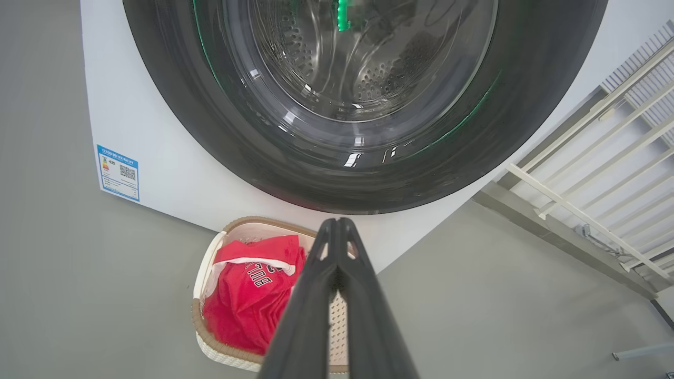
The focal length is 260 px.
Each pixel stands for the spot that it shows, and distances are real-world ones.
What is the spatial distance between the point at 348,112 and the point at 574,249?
2031mm

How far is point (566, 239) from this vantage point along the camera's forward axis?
5.249 ft

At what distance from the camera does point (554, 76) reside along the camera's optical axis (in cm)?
28.1

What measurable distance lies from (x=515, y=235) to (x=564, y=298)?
39.2 cm

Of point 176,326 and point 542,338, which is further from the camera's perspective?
point 542,338

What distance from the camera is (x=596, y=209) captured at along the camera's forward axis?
158.6cm

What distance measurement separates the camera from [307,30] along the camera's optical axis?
0.356 metres

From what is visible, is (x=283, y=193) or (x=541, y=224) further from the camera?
(x=541, y=224)

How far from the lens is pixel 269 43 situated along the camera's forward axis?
1.191ft

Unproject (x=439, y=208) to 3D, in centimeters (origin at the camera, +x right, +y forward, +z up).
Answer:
(18.9, 47.9, -0.9)

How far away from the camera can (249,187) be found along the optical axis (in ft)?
1.565

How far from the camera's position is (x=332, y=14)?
1.109ft

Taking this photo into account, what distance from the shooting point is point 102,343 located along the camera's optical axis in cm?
38.4

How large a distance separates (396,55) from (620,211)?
2128mm

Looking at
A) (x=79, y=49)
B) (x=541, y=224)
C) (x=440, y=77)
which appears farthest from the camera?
(x=541, y=224)

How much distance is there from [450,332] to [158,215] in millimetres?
833

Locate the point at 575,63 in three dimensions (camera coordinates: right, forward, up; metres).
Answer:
(0.258, 0.268, 0.152)

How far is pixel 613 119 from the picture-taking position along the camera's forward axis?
49.52 inches

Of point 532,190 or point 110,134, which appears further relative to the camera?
point 532,190

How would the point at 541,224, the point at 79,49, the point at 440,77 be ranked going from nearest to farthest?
1. the point at 440,77
2. the point at 79,49
3. the point at 541,224

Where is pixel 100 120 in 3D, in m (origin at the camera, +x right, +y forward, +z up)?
(-0.401, 0.422, 0.142)

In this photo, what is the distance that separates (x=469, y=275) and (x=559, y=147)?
3.350ft

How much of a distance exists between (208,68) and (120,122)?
0.721 feet
